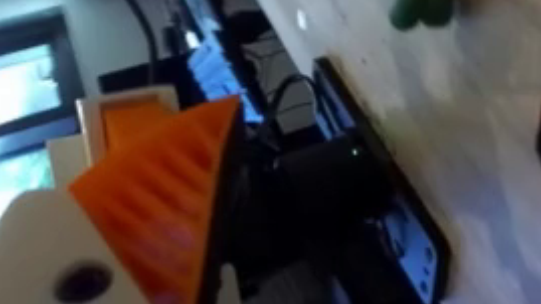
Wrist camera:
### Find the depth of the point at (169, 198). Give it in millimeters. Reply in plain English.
The point at (169, 198) sits about 141 mm away.

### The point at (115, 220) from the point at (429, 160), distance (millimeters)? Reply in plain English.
It comes to 262 mm.

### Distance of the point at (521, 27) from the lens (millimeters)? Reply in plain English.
Approximately 269 mm.

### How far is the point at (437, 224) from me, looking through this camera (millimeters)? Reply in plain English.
392 mm or so.

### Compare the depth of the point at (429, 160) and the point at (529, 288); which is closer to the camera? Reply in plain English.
The point at (529, 288), by the look of it.

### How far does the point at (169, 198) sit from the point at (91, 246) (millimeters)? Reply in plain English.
Approximately 19 mm.

